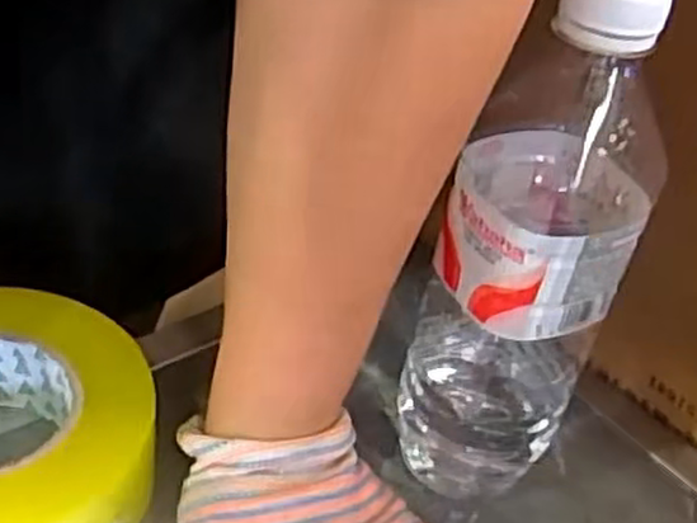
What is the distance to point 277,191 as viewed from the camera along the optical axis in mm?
282

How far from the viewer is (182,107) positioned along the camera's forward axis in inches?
24.47

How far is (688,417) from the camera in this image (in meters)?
0.449

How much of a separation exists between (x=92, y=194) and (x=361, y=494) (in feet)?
1.111

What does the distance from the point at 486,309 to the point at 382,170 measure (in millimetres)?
93

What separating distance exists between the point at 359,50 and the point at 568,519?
26.2cm

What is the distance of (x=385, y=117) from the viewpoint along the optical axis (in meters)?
0.257

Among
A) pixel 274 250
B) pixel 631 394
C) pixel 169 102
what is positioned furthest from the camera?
pixel 169 102

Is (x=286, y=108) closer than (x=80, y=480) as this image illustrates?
Yes

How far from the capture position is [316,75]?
256mm

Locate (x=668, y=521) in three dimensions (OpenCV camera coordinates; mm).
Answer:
(147, 120, 417)

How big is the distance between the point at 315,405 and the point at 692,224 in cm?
18.5

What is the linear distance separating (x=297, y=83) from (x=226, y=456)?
0.507ft

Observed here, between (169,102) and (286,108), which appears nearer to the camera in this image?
(286,108)

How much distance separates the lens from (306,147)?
26.7 centimetres

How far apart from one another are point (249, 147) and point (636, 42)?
0.410ft

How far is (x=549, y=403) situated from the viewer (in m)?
0.402

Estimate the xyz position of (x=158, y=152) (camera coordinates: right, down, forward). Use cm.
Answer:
(-13.2, -7.5, 62.5)

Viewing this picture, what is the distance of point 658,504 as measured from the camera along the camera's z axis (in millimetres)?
424

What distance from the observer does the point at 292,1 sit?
9.86 inches

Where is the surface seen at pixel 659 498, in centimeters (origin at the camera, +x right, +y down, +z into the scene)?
(14.6, 11.1, 42.6)

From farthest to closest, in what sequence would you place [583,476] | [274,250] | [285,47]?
[583,476]
[274,250]
[285,47]
